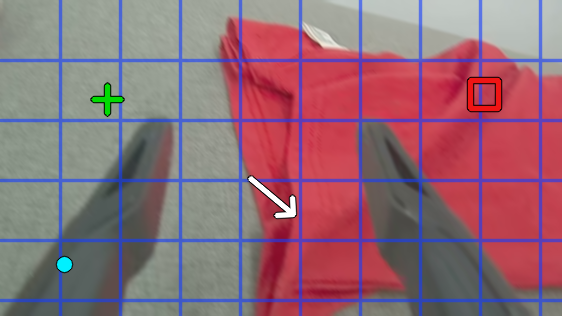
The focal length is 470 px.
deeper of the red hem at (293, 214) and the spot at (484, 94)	the spot at (484, 94)
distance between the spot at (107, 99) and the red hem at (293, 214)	116mm
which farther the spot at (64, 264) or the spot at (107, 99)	the spot at (107, 99)
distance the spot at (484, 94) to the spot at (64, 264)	310mm
